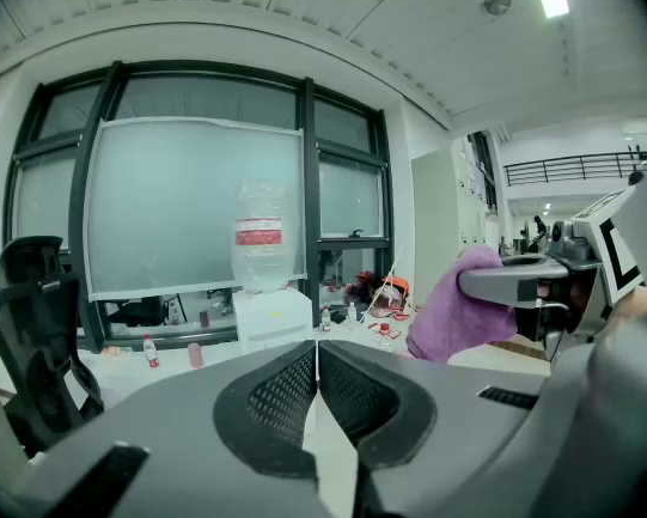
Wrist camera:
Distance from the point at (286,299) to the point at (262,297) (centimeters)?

10.0 centimeters

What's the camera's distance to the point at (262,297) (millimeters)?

702 millimeters

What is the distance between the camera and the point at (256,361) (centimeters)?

8.0 centimeters

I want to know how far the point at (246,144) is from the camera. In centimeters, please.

112.5 centimeters

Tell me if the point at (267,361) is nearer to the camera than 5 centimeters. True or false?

false

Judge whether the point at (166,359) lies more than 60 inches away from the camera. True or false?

false

